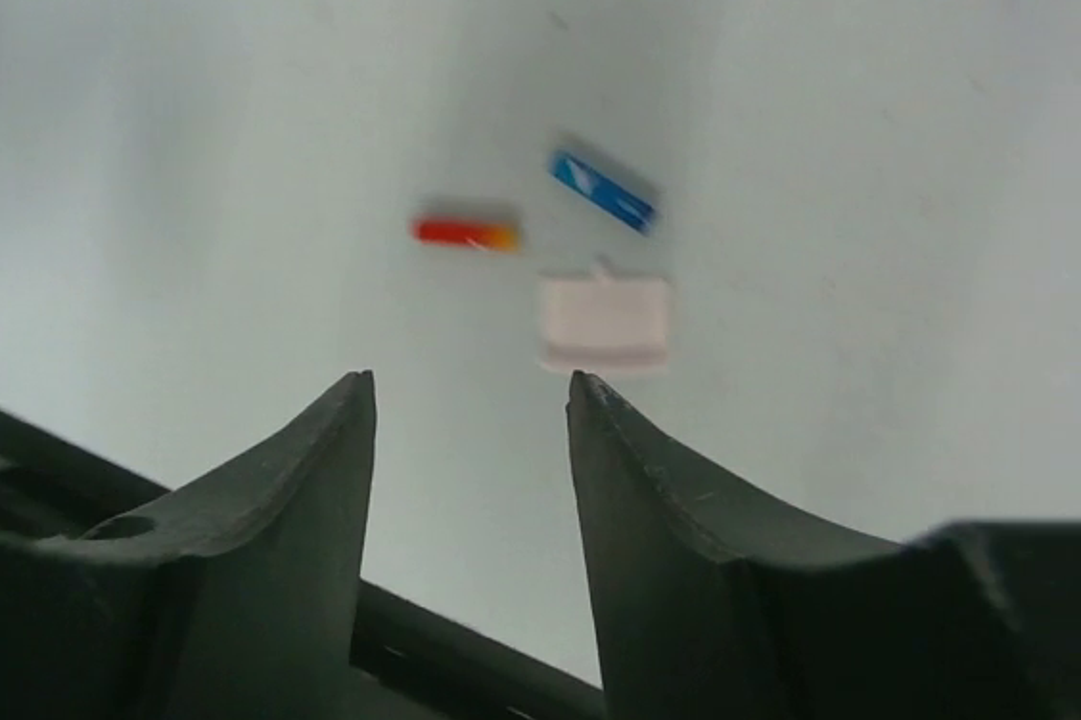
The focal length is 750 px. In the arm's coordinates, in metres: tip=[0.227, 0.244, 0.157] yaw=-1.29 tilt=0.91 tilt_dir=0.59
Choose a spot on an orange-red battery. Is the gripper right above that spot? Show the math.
Orange-red battery: at (453, 232)
Spot straight below the gripper: (612, 337)
Gap right in the picture ≈ -0.062 m
Gap up in the picture ≈ 0.040 m
Picture right, in the arm's axes = (cos(yaw), sin(yaw)) = (cos(-1.29), sin(-1.29)) = (0.277, -0.961)
Picture up, in the arm's axes = (-sin(yaw), cos(yaw)) = (0.961, 0.277)
Move = gap right * picture right + gap up * picture up = -0.062 * (0.277, -0.961) + 0.040 * (0.961, 0.277) = (0.021, 0.071) m
Target = tip + move = (0.227, 0.244) + (0.021, 0.071) = (0.248, 0.315) m
Distance to move = sqrt(0.021^2 + 0.071^2) = 0.074 m
Lined up (within 0.02 m)? 0.074 >= 0.02, so no
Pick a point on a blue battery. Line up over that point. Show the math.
Blue battery: at (572, 171)
Spot straight below the gripper: (612, 337)
Gap right in the picture ≈ -0.014 m
Gap up in the picture ≈ 0.061 m
Picture right, in the arm's axes = (cos(yaw), sin(yaw)) = (cos(-1.29), sin(-1.29)) = (0.277, -0.961)
Picture up, in the arm's axes = (-sin(yaw), cos(yaw)) = (0.961, 0.277)
Move = gap right * picture right + gap up * picture up = -0.014 * (0.277, -0.961) + 0.061 * (0.961, 0.277) = (0.055, 0.030) m
Target = tip + move = (0.227, 0.244) + (0.055, 0.030) = (0.282, 0.274) m
Distance to move = sqrt(0.055^2 + 0.030^2) = 0.063 m
Already lined up (within 0.02 m)? 0.063 >= 0.02, so no
